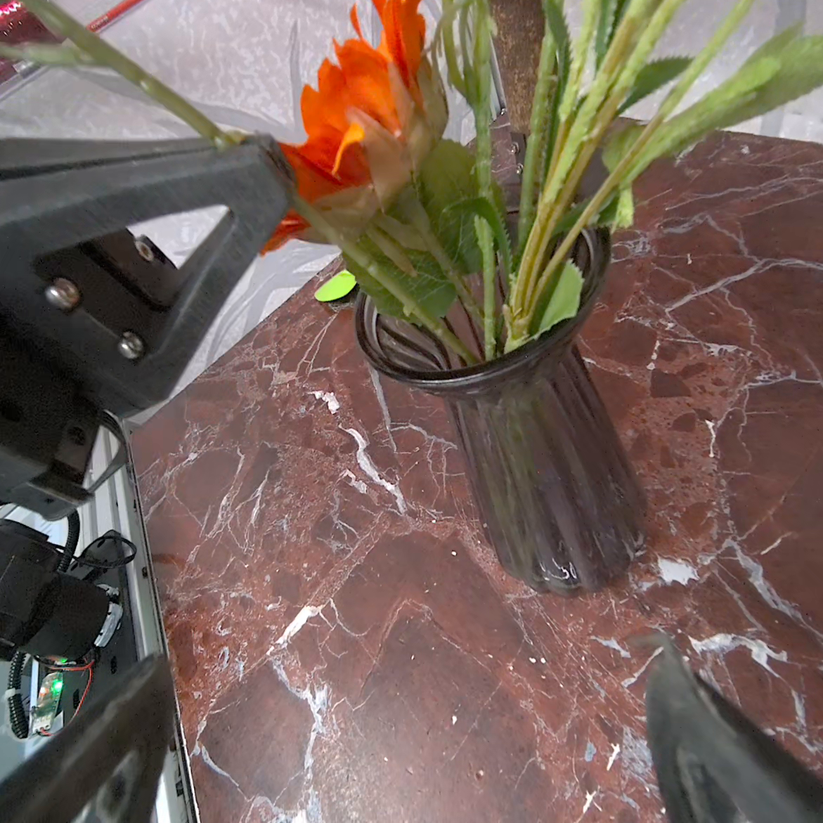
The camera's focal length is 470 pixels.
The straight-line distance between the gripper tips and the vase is 15.0 cm.
